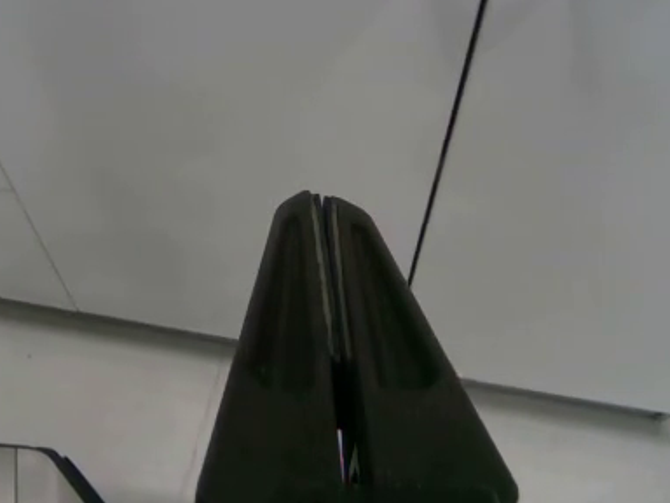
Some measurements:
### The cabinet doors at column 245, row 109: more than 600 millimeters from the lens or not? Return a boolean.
False

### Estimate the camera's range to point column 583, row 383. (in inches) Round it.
Looks like 30 inches.

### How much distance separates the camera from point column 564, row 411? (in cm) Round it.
Estimated at 81 centimeters.

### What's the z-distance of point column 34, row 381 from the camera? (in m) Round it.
0.76 meters from the camera.

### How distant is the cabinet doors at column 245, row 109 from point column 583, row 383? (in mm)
Straight line: 563 millimeters.

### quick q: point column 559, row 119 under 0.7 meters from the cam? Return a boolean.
True

